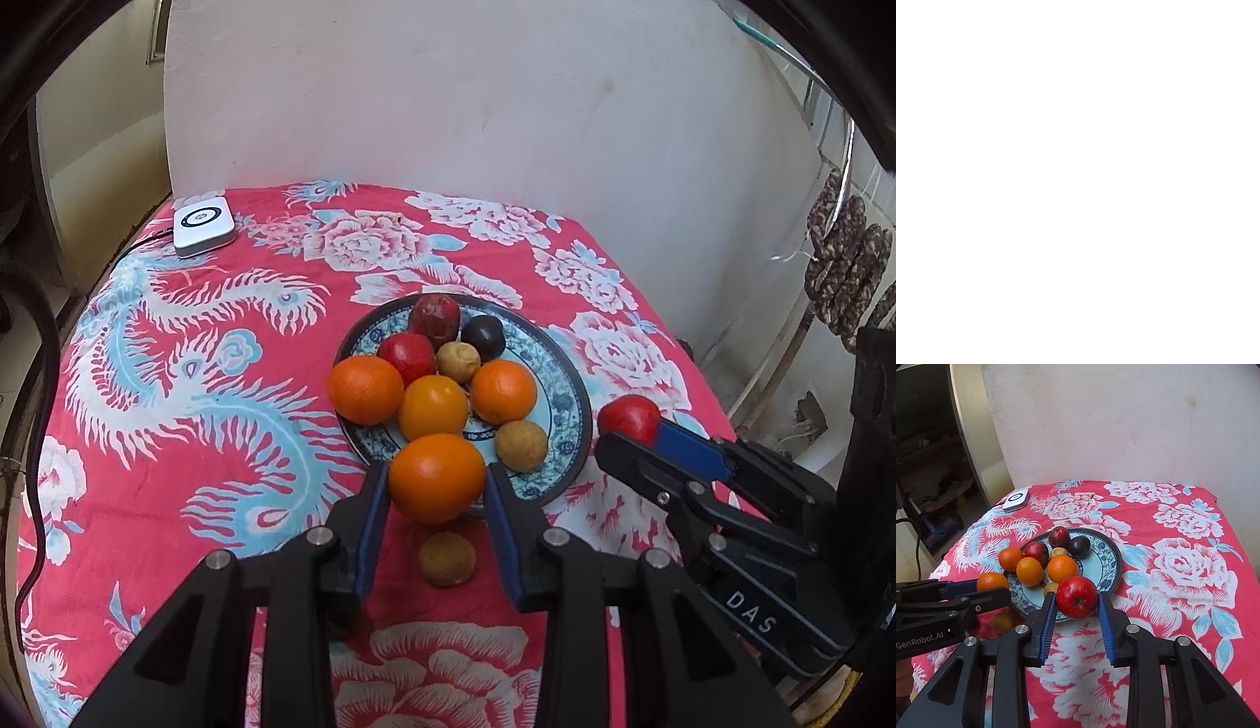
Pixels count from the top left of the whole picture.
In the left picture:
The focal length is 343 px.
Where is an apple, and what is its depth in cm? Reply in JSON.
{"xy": [629, 418], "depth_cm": 12.7}
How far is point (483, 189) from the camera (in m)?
0.383
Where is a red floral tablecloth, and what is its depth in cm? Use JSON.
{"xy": [196, 392], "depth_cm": 15.9}
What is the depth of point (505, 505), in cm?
9.3
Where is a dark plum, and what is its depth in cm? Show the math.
Position in the image: (485, 338)
Edges: (470, 319), (502, 353)
Span in pixels = √((502 - 470)² + (353 - 319)²) = 47 px
Physical span ≈ 2.8 cm
Distance from the camera = focal length · physical span / span in pixels = 343 · 2.8 / 47 = 20.4 cm
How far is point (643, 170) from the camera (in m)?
0.367
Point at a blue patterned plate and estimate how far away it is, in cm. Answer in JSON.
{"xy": [566, 392], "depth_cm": 20.2}
